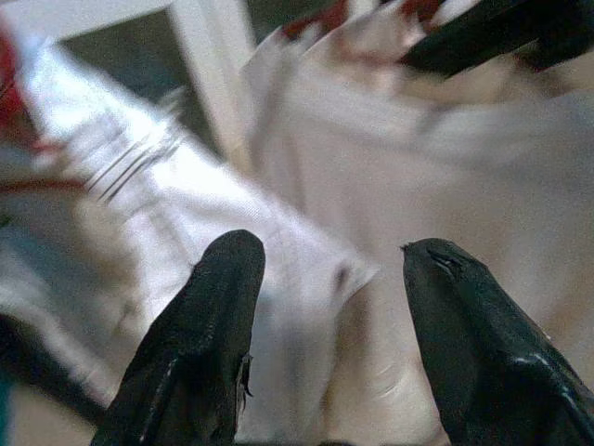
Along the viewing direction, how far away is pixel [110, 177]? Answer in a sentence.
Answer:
The depth at pixel [110, 177] is 0.149 m.
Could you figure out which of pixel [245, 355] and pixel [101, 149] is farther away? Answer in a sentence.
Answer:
From the camera's viewpoint, the farther of pixel [245, 355] and pixel [101, 149] is pixel [101, 149].
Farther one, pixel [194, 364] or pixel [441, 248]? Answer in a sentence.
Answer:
Comparing pixel [441, 248] and pixel [194, 364], the more distant object is pixel [441, 248].
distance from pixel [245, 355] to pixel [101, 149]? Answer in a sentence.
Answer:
In the real scene, pixel [245, 355] and pixel [101, 149] are separated by 0.111 m, point to point.
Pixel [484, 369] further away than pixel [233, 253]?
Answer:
No
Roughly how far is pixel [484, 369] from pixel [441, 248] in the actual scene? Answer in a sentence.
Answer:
Taking depth into account, pixel [484, 369] and pixel [441, 248] are 0.031 m apart.
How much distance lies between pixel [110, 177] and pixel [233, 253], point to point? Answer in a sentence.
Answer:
A straight line from pixel [110, 177] to pixel [233, 253] would be 0.091 m long.
